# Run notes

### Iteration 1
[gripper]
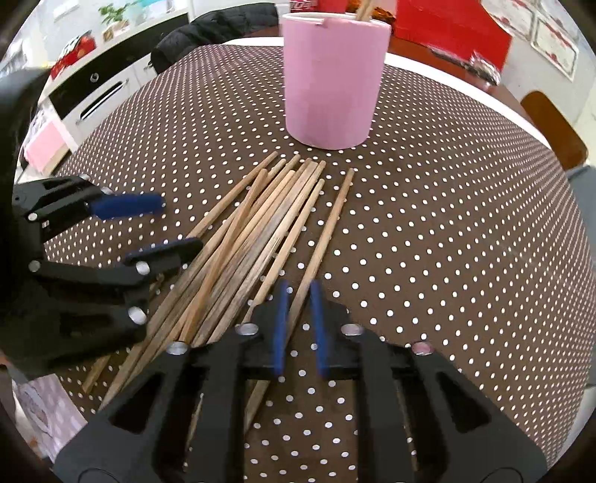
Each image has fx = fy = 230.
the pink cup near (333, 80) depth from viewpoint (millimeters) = 131
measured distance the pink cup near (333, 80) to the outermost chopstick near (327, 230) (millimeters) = 103

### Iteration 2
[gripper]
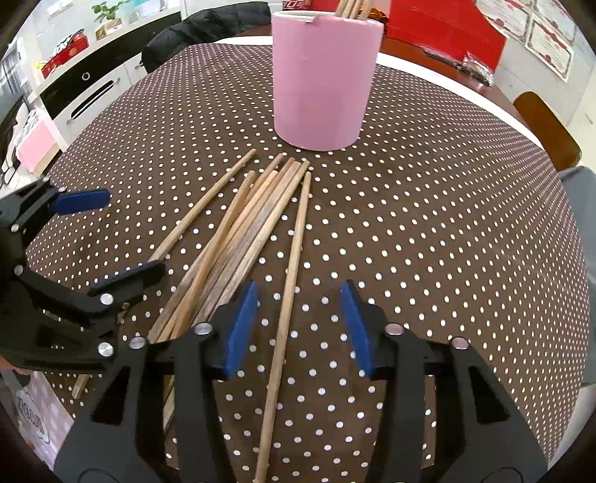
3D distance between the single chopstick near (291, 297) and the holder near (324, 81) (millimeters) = 137
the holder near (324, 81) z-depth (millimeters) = 129
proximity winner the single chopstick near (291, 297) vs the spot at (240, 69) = single chopstick near (291, 297)
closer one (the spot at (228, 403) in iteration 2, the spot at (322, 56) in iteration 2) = spot at (228, 403) in iteration 2
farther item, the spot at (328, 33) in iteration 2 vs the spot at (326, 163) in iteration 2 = spot at (326, 163) in iteration 2
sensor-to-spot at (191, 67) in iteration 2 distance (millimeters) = 305
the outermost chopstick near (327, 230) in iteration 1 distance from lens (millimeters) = 143
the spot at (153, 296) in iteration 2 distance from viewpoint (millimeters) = 120
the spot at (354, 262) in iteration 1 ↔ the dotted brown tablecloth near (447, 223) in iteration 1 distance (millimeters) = 83
